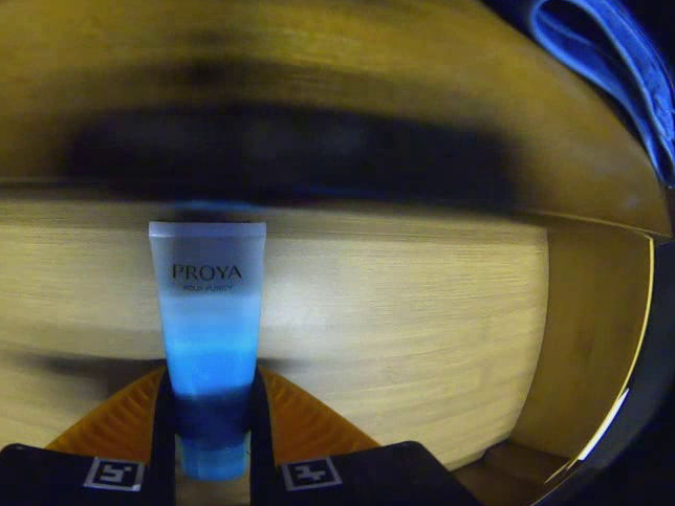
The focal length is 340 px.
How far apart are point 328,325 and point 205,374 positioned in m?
0.057

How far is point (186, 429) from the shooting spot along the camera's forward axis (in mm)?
112

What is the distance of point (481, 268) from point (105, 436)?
0.584 ft

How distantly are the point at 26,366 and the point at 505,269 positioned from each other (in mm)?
251

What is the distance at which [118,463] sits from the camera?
2.13 inches

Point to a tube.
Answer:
(209, 308)

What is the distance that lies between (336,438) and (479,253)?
0.391 ft

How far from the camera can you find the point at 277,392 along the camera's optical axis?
121 millimetres

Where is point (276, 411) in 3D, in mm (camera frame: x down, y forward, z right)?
(63, 106, -17)

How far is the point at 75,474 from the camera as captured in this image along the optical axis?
44 mm

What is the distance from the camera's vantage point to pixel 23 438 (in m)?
0.103

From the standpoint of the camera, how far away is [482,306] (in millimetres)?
175

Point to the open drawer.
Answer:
(9, 308)

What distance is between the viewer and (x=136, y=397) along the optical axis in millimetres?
98

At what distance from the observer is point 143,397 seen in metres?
0.099

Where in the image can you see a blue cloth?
[586,25]

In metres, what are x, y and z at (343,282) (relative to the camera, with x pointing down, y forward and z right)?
(0.014, 0.141, 0.003)
